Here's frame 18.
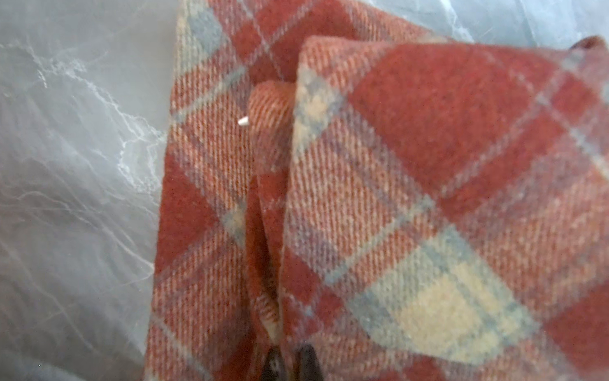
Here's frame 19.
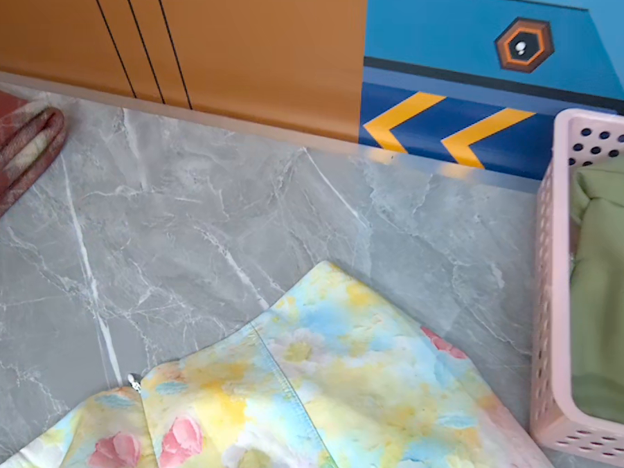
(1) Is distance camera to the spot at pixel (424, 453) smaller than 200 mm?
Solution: No.
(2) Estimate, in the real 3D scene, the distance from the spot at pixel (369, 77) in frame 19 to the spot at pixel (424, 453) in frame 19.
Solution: Around 328 mm.
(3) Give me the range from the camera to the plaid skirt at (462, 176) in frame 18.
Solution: Around 79 mm.
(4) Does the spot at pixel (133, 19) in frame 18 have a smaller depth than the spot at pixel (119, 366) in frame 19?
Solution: Yes.
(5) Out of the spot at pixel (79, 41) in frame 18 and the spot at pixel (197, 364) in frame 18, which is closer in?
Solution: The spot at pixel (197, 364) in frame 18.
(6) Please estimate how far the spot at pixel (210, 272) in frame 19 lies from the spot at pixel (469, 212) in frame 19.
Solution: Around 247 mm.
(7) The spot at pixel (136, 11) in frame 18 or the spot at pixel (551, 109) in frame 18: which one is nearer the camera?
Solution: The spot at pixel (551, 109) in frame 18.
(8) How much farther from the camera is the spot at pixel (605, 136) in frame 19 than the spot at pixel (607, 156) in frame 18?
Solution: 328 mm.
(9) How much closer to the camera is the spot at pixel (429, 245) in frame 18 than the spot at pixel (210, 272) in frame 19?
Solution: 333 mm.
